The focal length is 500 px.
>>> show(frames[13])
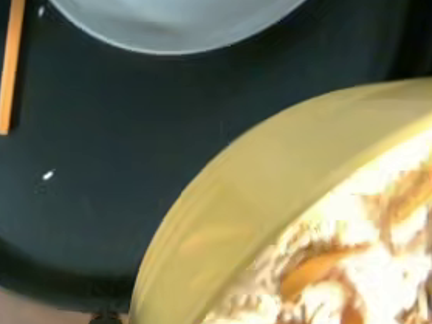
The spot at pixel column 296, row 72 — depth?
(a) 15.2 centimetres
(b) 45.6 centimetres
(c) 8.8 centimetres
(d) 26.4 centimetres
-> (d) 26.4 centimetres
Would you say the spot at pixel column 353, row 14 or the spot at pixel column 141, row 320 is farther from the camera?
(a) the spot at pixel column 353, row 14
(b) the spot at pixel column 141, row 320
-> (a) the spot at pixel column 353, row 14
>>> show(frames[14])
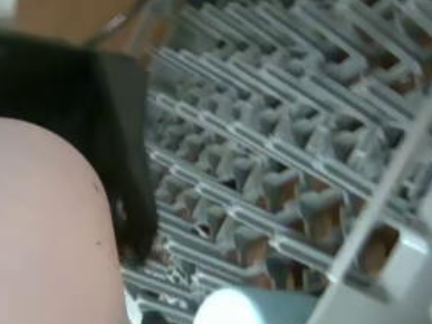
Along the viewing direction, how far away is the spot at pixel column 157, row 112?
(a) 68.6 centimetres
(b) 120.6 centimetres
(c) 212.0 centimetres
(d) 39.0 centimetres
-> (a) 68.6 centimetres
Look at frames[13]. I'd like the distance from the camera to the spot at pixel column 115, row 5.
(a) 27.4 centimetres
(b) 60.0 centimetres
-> (a) 27.4 centimetres
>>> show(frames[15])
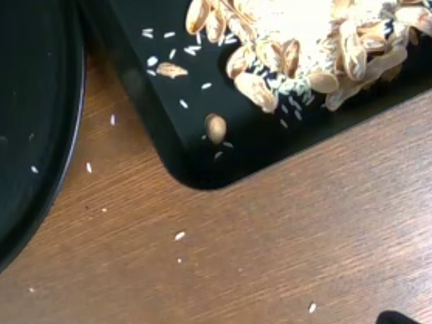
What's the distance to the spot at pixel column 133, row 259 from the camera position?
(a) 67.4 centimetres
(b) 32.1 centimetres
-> (b) 32.1 centimetres
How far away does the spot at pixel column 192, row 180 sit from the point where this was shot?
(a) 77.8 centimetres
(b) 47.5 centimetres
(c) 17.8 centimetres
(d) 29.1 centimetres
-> (d) 29.1 centimetres
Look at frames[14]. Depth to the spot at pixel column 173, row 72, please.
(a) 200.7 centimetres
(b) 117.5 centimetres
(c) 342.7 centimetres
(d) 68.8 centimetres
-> (d) 68.8 centimetres
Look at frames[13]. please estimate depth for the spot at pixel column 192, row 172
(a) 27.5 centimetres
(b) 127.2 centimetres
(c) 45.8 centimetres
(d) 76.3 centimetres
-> (a) 27.5 centimetres
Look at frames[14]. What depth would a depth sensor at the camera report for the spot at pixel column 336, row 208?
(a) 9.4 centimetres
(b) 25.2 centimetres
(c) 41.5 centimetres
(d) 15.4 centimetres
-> (c) 41.5 centimetres
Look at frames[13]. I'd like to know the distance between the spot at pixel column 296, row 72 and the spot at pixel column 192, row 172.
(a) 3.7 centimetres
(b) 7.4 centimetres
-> (b) 7.4 centimetres
